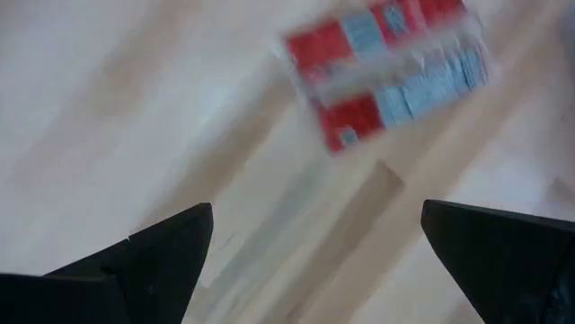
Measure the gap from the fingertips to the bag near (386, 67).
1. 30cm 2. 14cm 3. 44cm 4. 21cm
4. 21cm

